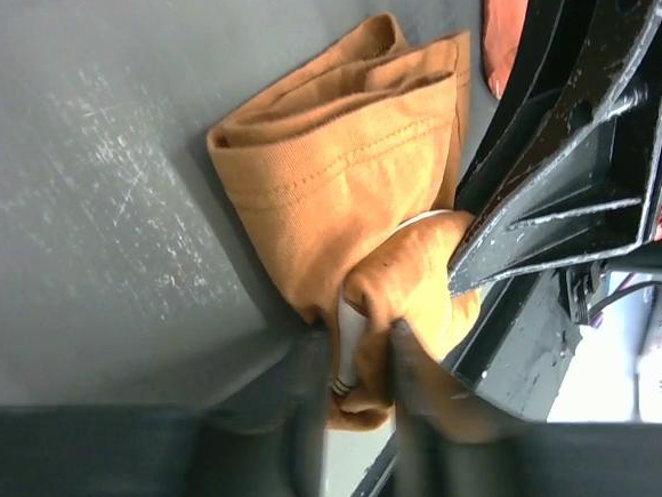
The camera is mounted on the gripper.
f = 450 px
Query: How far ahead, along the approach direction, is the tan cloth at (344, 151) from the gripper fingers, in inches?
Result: About 0.8 inches.
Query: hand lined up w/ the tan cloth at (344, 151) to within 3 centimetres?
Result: No.
